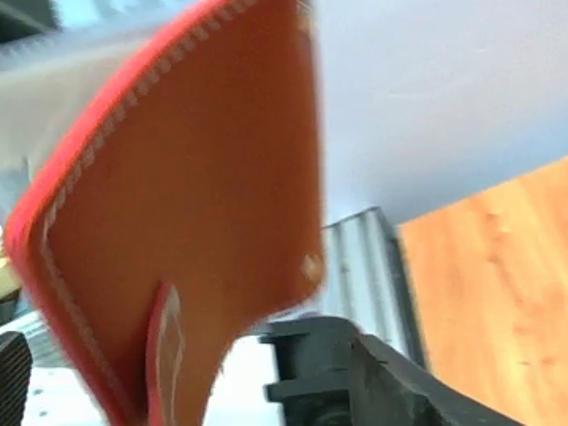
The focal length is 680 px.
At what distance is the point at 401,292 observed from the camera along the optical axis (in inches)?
25.45

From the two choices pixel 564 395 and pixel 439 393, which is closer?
pixel 439 393

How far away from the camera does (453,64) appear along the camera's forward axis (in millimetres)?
653

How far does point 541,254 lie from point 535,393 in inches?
5.42

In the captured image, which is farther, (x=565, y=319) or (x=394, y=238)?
(x=394, y=238)

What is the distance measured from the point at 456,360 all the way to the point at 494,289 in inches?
2.98

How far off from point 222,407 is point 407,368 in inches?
12.47

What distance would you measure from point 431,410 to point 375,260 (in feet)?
1.96

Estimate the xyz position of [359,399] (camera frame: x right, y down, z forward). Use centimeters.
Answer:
(1.5, 3.9, 14.0)

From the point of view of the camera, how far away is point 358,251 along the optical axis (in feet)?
2.35

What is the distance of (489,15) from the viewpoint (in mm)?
628

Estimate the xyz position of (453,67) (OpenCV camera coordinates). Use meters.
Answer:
(0.154, -0.133, 0.656)

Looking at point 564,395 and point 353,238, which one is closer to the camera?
point 564,395

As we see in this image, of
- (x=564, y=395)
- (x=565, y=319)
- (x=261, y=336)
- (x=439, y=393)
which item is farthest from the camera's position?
(x=565, y=319)

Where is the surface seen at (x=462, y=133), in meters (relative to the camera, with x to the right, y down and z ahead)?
(0.173, -0.076, 0.696)

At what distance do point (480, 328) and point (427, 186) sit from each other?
7.97 inches

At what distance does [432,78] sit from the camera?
66.2cm

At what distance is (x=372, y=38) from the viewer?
0.64 m

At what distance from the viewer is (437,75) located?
0.66m

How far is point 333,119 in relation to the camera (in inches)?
27.00

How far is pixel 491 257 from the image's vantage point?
2.042ft

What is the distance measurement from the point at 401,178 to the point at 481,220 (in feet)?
0.33

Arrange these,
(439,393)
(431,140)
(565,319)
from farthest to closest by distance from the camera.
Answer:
(431,140) > (565,319) > (439,393)
